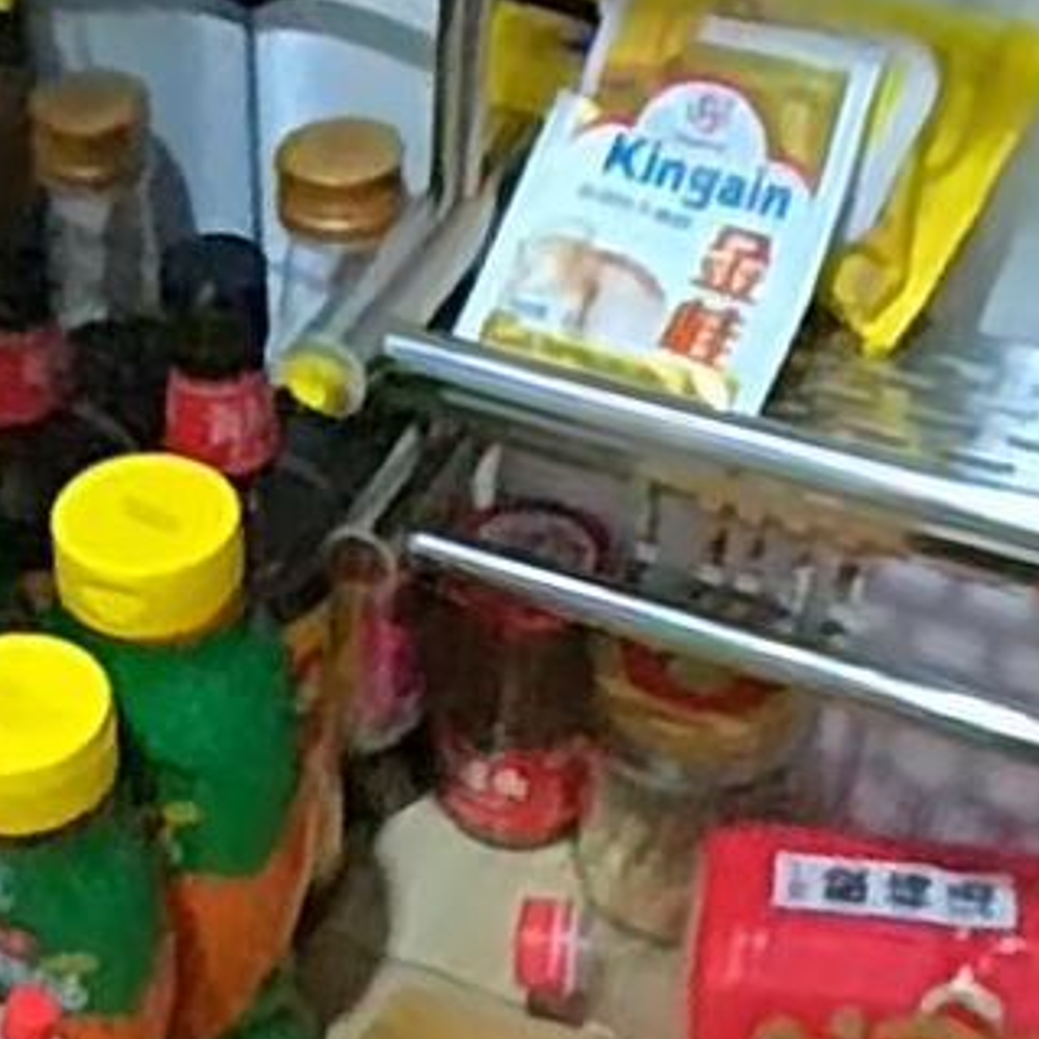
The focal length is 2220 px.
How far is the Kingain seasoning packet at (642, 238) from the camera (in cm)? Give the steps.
Edge pixels: (725, 15), (614, 386)
Physical size ~ 10.6 cm
Size in pixels = sqrt((725 - 614)**2 + (386 - 15)**2) = 387 px
Depth = focal length * physical size / size in pixels = 2220 * 10.6 / 387 = 60.8 cm
